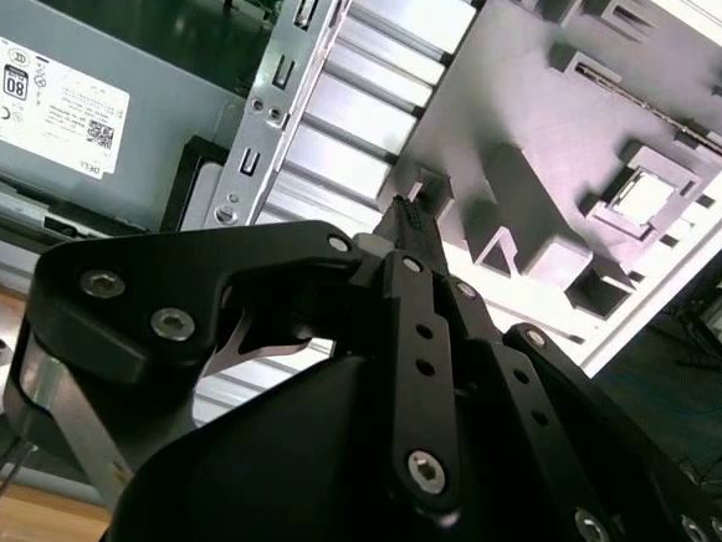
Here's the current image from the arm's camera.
further back: pixel <114, 333> or pixel <447, 83> = pixel <447, 83>
point-to-point distance pixel <539, 270>–pixel <670, 151> (centimetres) = 19.2
distance camera to pixel <539, 270> (centimetres) = 24.6
pixel <670, 151> z-depth (centimetres) = 35.0
line length pixel <402, 61> to pixel <447, 83> (centimetres) = 3.5
camera-to-pixel <402, 61> distance (centimetres) = 33.1
